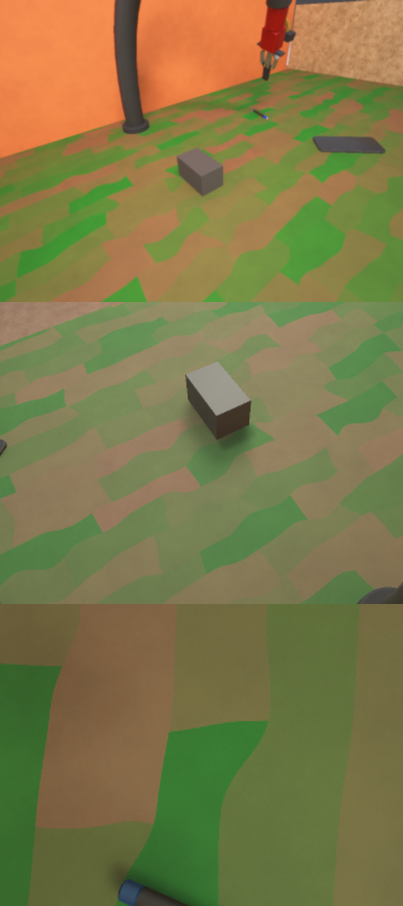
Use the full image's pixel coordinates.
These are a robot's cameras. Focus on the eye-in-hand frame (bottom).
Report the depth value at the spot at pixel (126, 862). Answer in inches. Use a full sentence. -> From the viewpoint of this photo, the spot at pixel (126, 862) is 10.0 inches away.
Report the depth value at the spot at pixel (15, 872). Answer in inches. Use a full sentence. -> From the viewpoint of this photo, the spot at pixel (15, 872) is 10.3 inches away.
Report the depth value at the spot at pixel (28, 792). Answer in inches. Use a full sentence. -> From the viewpoint of this photo, the spot at pixel (28, 792) is 10.5 inches away.
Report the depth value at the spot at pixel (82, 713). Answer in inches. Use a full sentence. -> From the viewpoint of this photo, the spot at pixel (82, 713) is 10.6 inches away.
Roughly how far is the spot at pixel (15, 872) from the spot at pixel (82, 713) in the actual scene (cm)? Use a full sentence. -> The spot at pixel (82, 713) lies at a distance from the spot at pixel (15, 872) of about 7.7 centimetres.
